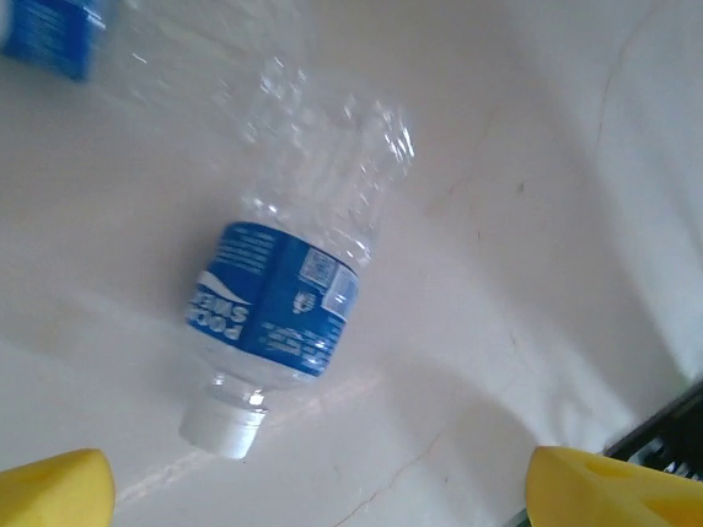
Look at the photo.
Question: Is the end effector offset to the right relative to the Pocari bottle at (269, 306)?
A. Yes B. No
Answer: A. Yes

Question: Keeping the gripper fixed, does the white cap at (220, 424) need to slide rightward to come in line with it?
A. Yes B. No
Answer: A. Yes

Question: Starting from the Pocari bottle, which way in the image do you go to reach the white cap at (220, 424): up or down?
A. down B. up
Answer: A. down

